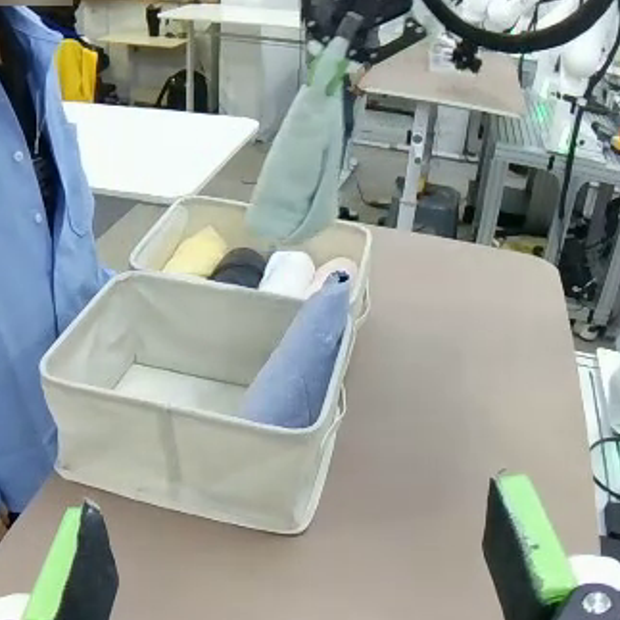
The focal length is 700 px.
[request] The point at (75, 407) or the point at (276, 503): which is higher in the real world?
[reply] the point at (75, 407)
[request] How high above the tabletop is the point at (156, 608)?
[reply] 0.000 m
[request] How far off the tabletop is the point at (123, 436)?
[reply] 0.084 m
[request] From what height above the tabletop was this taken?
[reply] 0.556 m
